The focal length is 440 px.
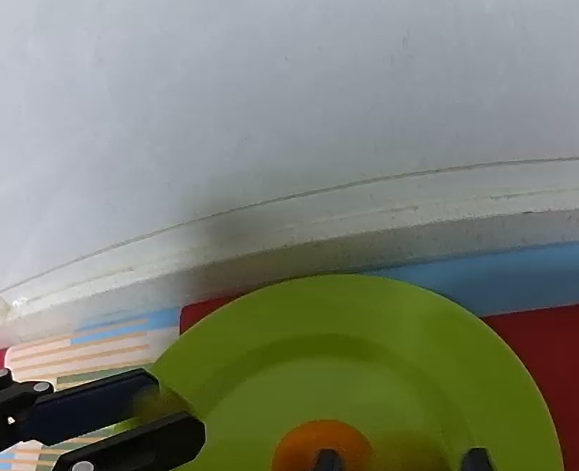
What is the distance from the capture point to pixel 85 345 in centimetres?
28.9

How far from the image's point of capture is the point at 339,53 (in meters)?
0.175

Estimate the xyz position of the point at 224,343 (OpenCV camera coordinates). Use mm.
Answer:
(-36, 56, 231)

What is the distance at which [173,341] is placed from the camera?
10.06 inches

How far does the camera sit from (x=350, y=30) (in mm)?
168

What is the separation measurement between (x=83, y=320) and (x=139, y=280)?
71 mm

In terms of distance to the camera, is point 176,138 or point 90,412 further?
point 176,138

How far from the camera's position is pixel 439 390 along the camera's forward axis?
170 mm

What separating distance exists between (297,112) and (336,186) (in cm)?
4.5

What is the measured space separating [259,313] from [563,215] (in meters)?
0.166

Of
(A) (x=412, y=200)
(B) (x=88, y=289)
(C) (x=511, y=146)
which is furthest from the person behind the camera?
(B) (x=88, y=289)

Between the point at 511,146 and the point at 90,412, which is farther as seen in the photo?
the point at 511,146

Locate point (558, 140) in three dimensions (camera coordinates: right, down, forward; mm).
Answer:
(123, -53, 180)

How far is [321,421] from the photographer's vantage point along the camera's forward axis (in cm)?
15.4

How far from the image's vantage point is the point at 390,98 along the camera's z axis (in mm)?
186

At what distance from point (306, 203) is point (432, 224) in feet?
0.214

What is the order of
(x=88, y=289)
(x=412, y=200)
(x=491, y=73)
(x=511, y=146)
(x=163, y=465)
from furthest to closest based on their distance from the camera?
(x=88, y=289) → (x=412, y=200) → (x=511, y=146) → (x=491, y=73) → (x=163, y=465)

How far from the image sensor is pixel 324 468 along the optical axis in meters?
0.099

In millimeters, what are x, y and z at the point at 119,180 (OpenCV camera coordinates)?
(-95, -34, 233)

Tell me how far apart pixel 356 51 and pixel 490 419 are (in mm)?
161

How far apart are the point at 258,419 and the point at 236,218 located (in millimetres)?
106

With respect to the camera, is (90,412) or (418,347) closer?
(90,412)

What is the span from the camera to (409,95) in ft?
0.602
